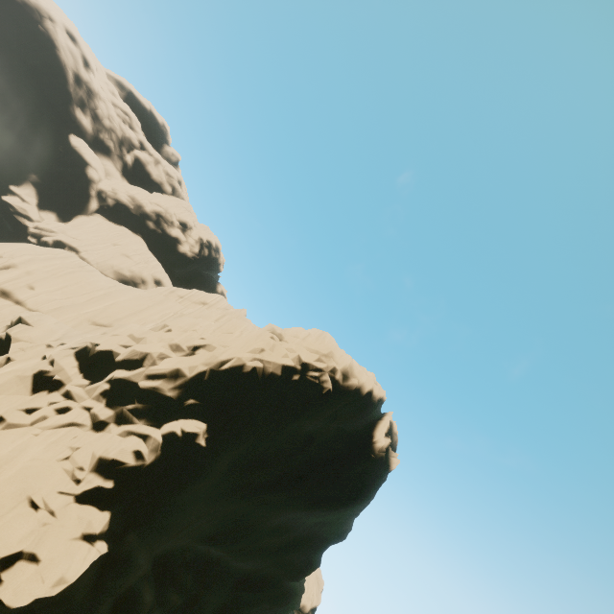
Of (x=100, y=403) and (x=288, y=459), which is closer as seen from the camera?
(x=100, y=403)

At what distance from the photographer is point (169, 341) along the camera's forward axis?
61.5 feet

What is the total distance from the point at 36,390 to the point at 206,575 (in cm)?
1584

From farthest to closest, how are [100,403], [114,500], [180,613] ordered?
[180,613] → [100,403] → [114,500]

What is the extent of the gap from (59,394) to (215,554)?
1526cm

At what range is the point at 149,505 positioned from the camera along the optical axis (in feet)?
49.5

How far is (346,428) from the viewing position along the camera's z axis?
22750 millimetres

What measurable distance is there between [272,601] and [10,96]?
10729 centimetres

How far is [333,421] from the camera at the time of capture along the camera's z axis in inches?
861

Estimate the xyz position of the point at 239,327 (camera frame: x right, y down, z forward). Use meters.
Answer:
(-4.83, 1.47, 21.92)

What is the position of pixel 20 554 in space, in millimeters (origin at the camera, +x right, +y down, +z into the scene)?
(-10232, 8826, 10969)

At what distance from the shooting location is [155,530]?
623 inches

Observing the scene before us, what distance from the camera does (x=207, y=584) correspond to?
786 inches

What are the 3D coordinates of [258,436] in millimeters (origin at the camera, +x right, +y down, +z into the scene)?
(-2863, 7681, 18141)

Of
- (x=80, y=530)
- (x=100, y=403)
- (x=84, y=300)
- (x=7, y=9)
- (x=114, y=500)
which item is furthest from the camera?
(x=7, y=9)

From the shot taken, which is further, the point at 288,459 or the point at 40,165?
the point at 40,165

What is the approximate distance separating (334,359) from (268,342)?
16.0 ft

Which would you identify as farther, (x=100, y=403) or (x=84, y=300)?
(x=84, y=300)

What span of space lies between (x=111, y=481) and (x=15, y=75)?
101484 mm

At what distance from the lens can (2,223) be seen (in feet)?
213

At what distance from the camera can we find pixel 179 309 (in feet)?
109

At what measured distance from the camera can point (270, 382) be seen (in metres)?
17.8

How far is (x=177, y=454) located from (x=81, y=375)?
7.94 m
